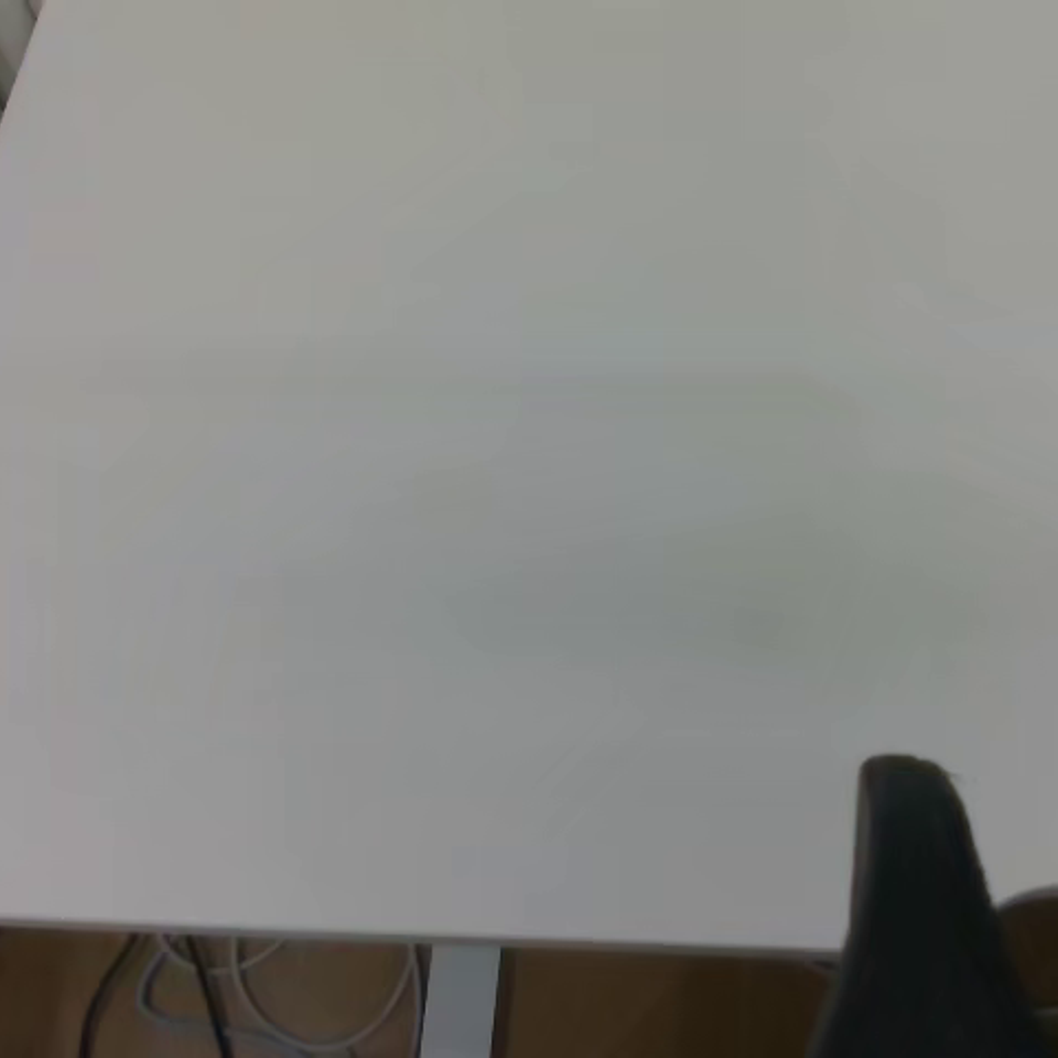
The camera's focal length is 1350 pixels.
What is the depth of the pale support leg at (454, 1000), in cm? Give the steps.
Physical size ~ 6.0 cm
Opposite edges: (429, 998), (495, 1005)
Size in the image = sqrt((495 - 429)**2 + (1005 - 998)**2) = 66 px
Depth = focal length * physical size / size in the image = 1350 * 6.0 / 66 = 122.7 cm
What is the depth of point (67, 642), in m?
0.50
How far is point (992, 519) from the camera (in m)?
0.51
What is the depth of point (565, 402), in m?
0.54
